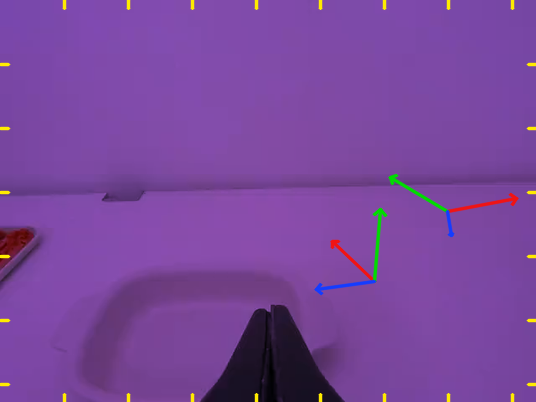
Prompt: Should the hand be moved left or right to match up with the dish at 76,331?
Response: I'm going with left.

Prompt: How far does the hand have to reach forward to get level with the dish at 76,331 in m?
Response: Close to 0.129 m.

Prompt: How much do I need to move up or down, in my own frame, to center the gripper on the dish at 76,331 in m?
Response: Roughly 0.142 m down.

